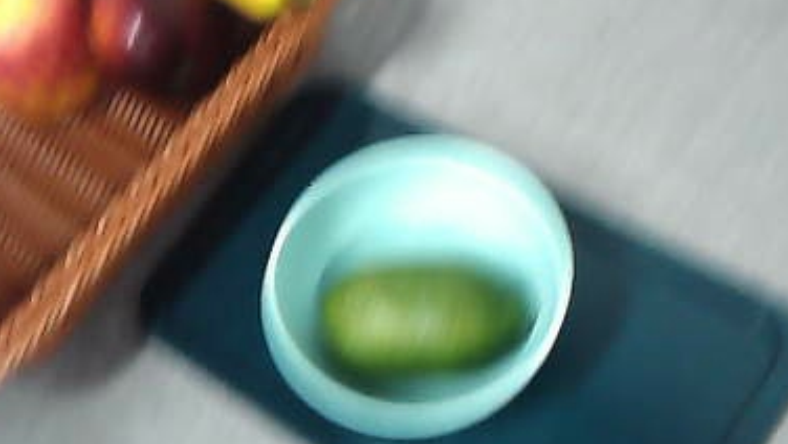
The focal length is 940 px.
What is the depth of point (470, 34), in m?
0.470
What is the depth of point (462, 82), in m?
0.462
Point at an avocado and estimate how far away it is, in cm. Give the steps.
Position in the image: (420, 319)
Edges: (317, 329), (527, 329)
Span in pixels = 527 − 317 = 210 px
Physical span ≈ 8.4 cm
Distance from the camera = focal length × physical span ÷ span in pixels = 940 × 8.4 ÷ 210 = 37.6 cm
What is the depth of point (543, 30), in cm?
46.3
